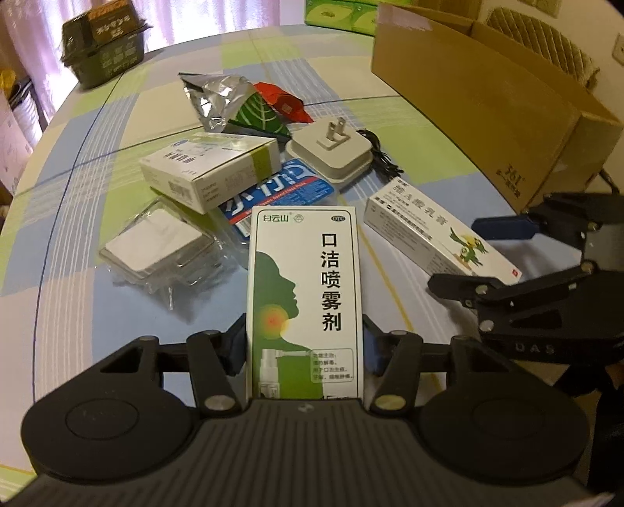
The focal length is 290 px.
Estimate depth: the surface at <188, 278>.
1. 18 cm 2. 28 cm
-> 1
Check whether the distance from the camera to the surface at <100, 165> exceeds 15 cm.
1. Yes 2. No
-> 1
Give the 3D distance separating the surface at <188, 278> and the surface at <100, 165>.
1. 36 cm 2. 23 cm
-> 2
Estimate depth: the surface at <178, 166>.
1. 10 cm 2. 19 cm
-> 2
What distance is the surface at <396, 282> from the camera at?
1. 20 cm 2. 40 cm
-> 1
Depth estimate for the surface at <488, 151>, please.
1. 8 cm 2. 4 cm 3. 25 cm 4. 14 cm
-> 3
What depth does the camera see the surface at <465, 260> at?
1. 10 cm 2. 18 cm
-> 2
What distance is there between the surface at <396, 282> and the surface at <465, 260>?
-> 5 cm
